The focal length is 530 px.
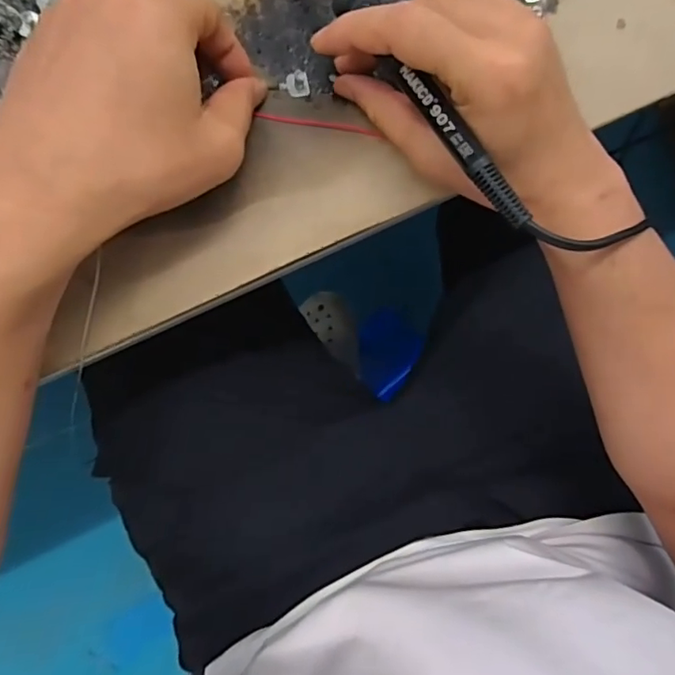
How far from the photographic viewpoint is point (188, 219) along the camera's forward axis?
27.7 cm

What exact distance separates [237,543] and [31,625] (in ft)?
2.69

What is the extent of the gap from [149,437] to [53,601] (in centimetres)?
79.8

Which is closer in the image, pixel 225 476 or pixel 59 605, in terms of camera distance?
pixel 225 476

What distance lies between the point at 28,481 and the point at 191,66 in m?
0.95

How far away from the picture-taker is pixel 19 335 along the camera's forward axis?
0.724 feet

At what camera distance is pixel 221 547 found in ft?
1.36

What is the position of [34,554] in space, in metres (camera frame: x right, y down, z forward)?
(-0.507, 0.358, 1.005)

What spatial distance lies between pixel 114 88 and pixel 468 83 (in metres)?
0.14

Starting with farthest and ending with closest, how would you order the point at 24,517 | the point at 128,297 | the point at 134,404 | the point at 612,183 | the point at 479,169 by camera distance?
the point at 24,517, the point at 134,404, the point at 128,297, the point at 612,183, the point at 479,169

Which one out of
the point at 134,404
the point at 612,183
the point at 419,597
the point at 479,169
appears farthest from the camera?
the point at 134,404

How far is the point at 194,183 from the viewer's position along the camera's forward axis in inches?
8.82

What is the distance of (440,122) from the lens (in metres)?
0.22

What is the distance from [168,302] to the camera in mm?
284

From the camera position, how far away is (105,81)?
19.1 cm

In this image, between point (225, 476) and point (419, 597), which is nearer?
point (419, 597)

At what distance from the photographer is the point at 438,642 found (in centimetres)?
29.0

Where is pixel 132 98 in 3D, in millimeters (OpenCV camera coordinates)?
(-74, -89, 194)

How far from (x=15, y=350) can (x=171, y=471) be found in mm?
208

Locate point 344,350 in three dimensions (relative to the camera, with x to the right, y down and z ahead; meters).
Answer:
(0.015, 0.015, 0.817)

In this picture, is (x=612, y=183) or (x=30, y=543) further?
(x=30, y=543)

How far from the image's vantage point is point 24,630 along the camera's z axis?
1.02 metres

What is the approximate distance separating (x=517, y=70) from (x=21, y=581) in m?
1.12
